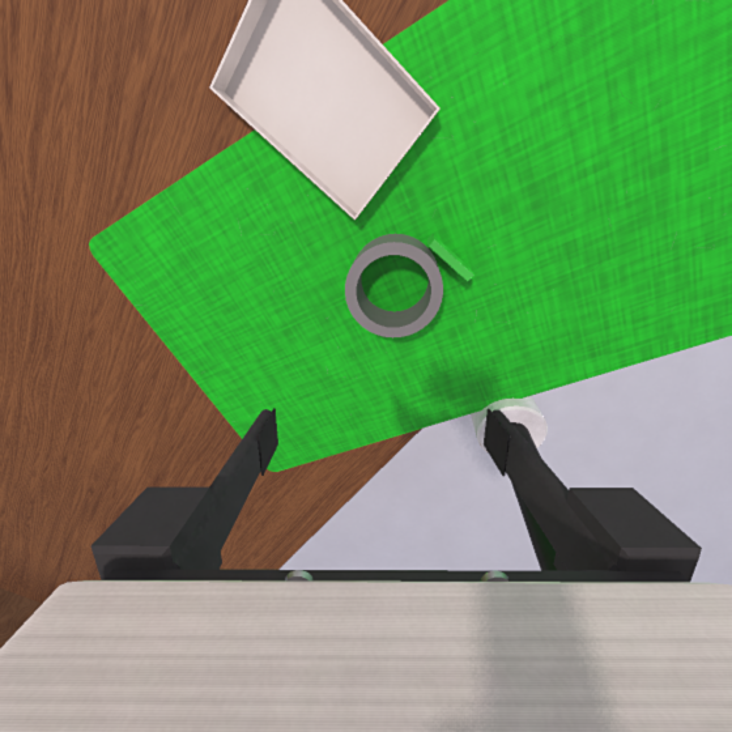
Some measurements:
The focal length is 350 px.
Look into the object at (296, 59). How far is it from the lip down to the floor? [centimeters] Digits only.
2.3
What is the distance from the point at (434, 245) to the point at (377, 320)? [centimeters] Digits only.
9.6
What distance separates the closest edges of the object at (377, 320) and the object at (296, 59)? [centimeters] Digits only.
2.8
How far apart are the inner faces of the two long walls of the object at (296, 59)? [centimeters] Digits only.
11.1
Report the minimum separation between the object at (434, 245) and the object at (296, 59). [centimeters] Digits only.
7.0
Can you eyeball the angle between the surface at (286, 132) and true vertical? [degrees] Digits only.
90
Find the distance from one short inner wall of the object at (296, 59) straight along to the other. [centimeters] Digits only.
15.9
